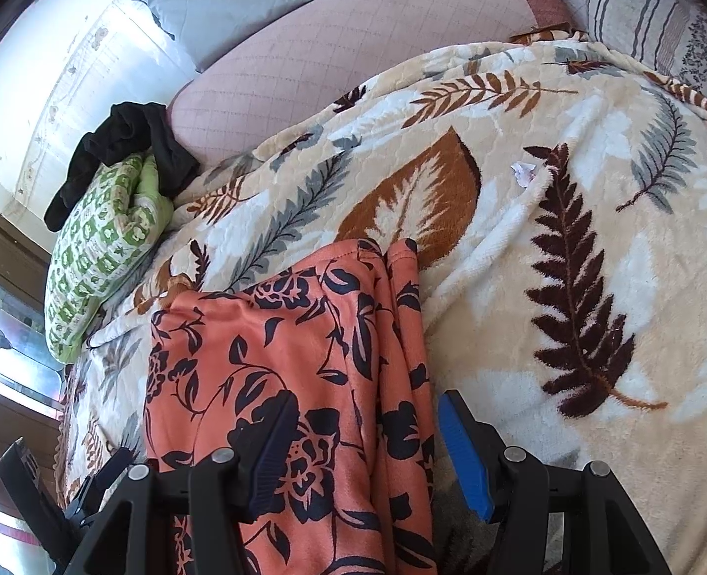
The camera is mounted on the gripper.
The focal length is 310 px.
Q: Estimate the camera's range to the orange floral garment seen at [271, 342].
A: Somewhere near 7.1 inches.
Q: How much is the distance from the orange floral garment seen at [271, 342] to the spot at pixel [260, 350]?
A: Best guess: 0.5 inches.
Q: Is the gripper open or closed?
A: It is open.
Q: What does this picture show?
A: A robot gripper is over a folded piece of floral fabric on a soft blanket, with pillows and other cloth items behind it.
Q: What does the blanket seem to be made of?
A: It seems to be made of a soft, plush fabric.
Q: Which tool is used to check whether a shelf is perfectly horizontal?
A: A spirit level
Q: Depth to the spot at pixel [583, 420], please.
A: It's roughly 4.3 inches from the lens.
